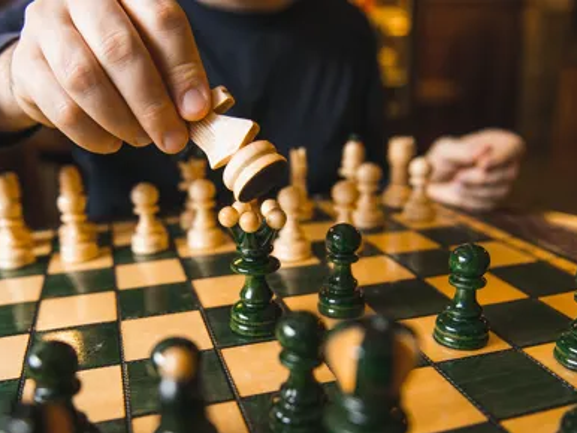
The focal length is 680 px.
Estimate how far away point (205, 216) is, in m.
0.527
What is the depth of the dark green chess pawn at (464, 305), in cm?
36.5
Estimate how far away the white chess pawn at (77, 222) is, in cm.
52.6
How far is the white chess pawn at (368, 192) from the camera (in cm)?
55.6
